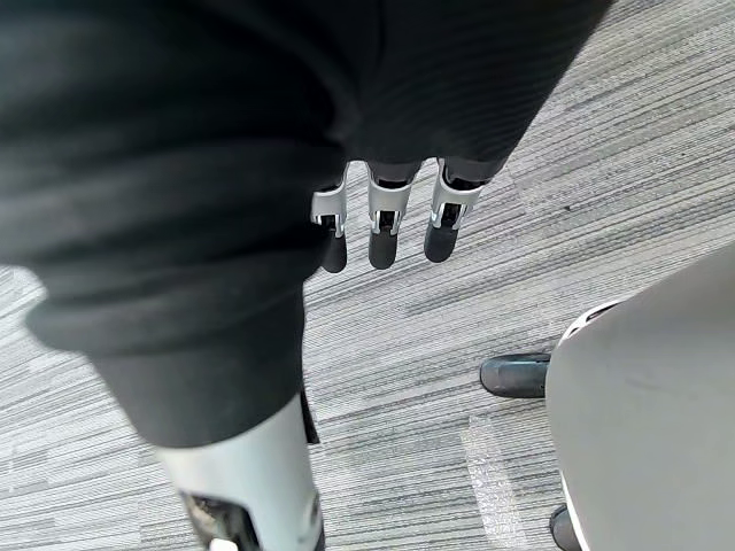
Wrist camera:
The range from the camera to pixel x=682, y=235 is 494 mm.
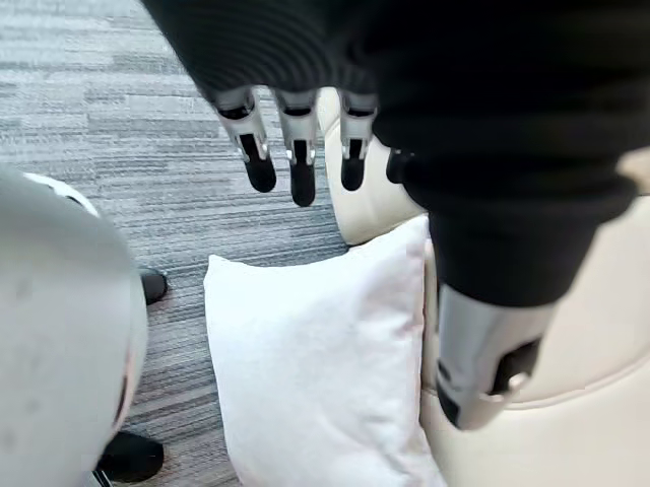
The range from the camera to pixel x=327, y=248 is 655 mm.
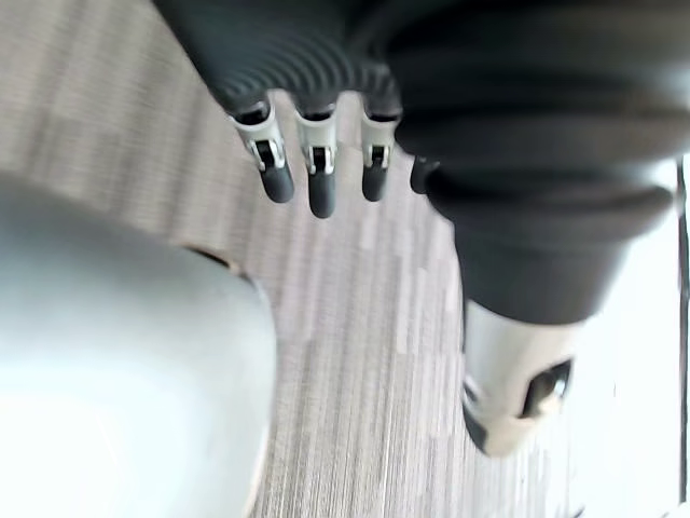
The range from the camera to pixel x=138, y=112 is 479 mm.
